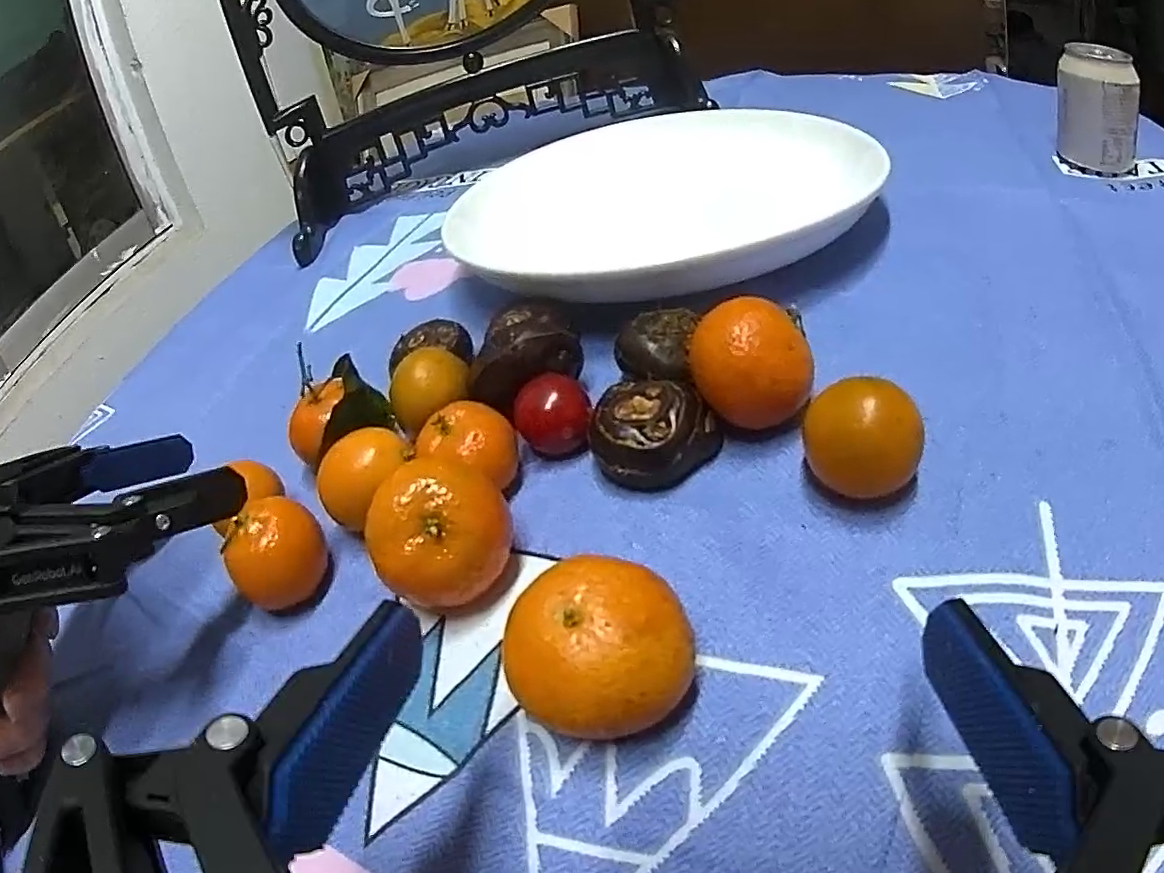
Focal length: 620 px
- What's bigger in reality, the small red tomato @ (550, 409) or the orange fruit @ (600, 652)?
- The orange fruit.
- Imagine the robot picked up the orange fruit @ (600, 652) and placed it at the white oval ceramic plate @ (661, 206). Would it have moved the object closer to the camera or farther from the camera?
- Farther.
- Quick one: in the image, is the larger orange mandarin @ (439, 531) right of the white oval ceramic plate @ (661, 206) or left of it?
- Left.
- Against the small red tomato @ (550, 409), is the orange fruit @ (600, 652) nearer to or farther from the camera? Reply closer or farther.
- Closer.
- Judging by the image, which way, down or up, should the orange fruit @ (600, 652) go to reach the white oval ceramic plate @ (661, 206)?
- Up.
- With the small red tomato @ (550, 409) as the fixed target, is the white oval ceramic plate @ (661, 206) moved down or up in the image?
- Down.
- To get to the white oval ceramic plate @ (661, 206), which way along the depth axis does the larger orange mandarin move, closer to the camera or farther from it?
- Farther.
- For reaching the white oval ceramic plate @ (661, 206), does the larger orange mandarin go up or down in the picture?
- Up.
